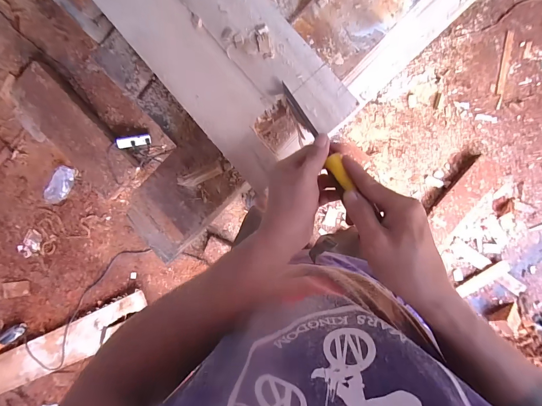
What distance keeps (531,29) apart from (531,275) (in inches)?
39.21

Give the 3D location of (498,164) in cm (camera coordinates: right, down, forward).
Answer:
(90.7, -15.5, 112.3)

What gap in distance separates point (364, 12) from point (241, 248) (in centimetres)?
39.1

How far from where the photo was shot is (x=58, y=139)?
1.35 meters

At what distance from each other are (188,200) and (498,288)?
4.404 ft

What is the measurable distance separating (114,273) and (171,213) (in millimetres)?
1134

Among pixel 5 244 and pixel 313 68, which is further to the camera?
pixel 5 244

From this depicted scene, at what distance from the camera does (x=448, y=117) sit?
1178 millimetres

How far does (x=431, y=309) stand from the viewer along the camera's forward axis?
24.6cm

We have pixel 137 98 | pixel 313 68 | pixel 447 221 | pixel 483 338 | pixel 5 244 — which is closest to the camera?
pixel 483 338

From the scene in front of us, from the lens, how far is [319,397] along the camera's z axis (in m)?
0.20

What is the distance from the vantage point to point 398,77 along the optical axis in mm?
1183

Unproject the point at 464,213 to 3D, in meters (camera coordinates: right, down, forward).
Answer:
(0.784, 0.042, 1.138)

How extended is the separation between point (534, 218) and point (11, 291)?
97.63 inches

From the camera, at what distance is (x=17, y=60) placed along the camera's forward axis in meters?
1.45

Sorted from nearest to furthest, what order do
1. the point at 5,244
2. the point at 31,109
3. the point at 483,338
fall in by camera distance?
1. the point at 483,338
2. the point at 31,109
3. the point at 5,244

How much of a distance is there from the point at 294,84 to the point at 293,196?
0.533 ft

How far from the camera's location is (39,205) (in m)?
1.44

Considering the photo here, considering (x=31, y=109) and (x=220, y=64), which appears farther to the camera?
(x=31, y=109)

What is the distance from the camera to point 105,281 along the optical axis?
138.6 centimetres

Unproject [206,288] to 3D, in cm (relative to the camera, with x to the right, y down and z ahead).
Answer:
(-6.6, 8.9, 29.1)

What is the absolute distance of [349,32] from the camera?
420 mm

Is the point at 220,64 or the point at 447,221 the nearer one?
the point at 220,64
